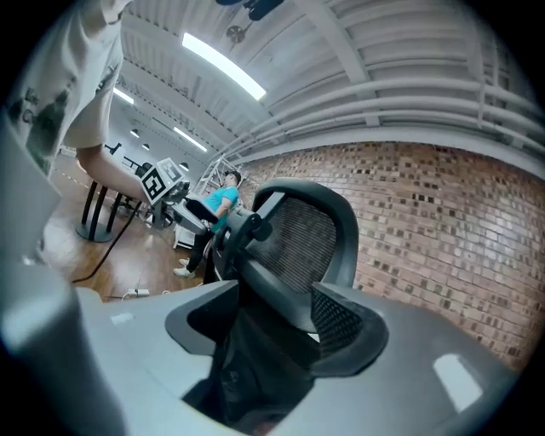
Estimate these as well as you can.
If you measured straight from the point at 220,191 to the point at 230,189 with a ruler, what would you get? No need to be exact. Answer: It's about 5 inches.
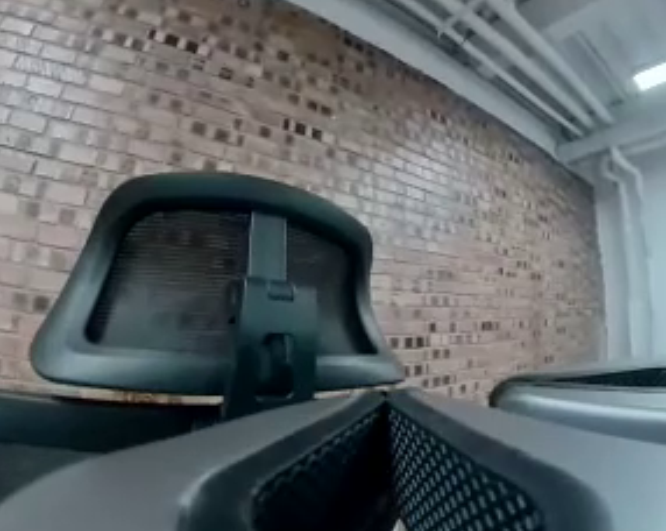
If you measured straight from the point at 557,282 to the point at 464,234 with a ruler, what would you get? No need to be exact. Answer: It's about 42 inches.
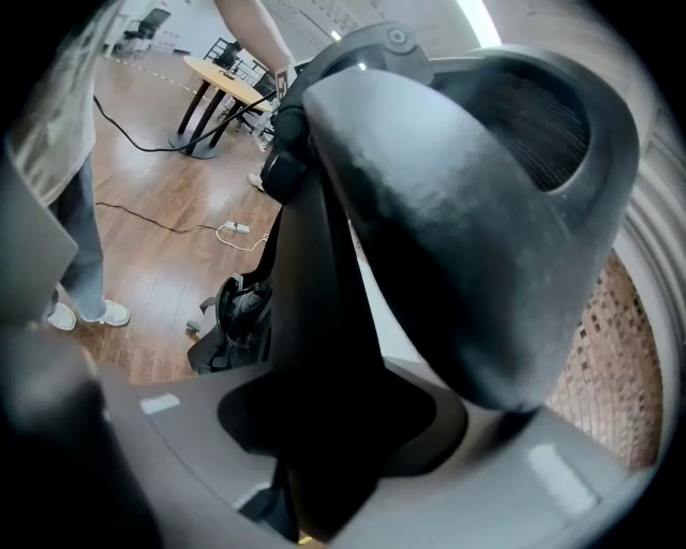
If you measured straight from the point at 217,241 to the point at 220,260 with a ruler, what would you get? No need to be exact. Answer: It's about 6 inches.
